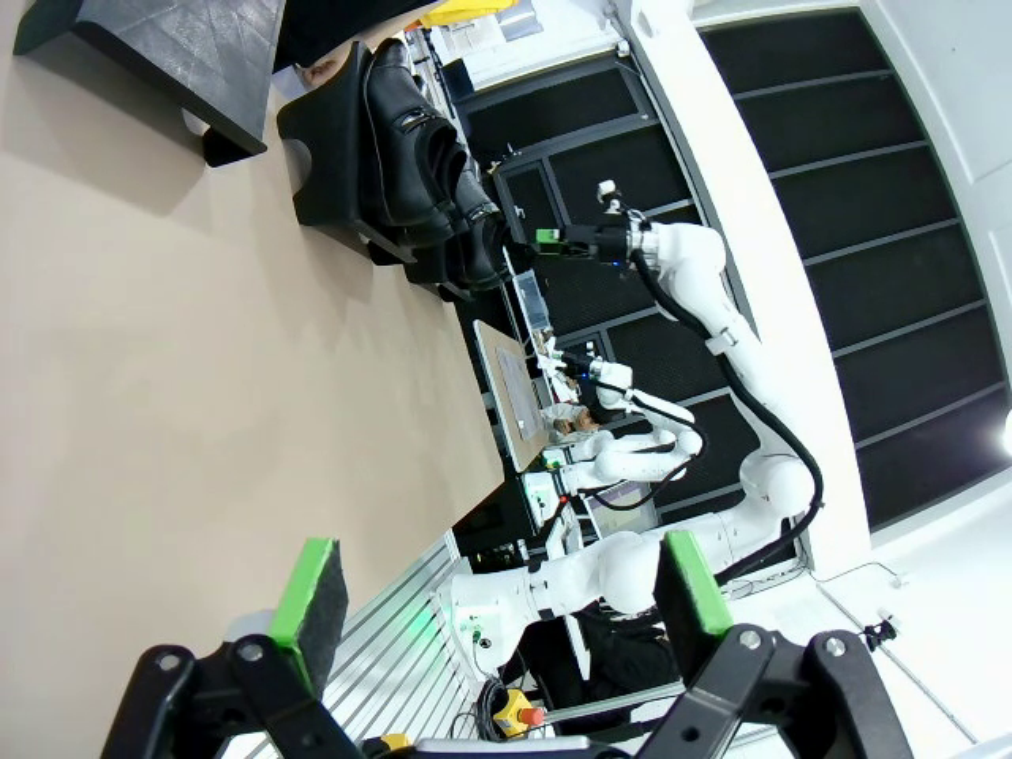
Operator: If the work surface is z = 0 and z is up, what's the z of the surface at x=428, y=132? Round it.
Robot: 6 inches
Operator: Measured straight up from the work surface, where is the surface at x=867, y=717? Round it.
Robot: 12 inches
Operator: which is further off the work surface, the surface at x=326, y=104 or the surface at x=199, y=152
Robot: The surface at x=326, y=104
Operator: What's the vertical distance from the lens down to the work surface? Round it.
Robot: 10 inches
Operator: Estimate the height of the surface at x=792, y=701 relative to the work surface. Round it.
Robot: 11 inches
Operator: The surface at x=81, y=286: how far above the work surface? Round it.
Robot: 0 inches
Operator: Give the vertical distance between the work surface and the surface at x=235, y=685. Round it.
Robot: 7 inches
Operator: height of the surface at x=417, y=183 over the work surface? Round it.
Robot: 5 inches
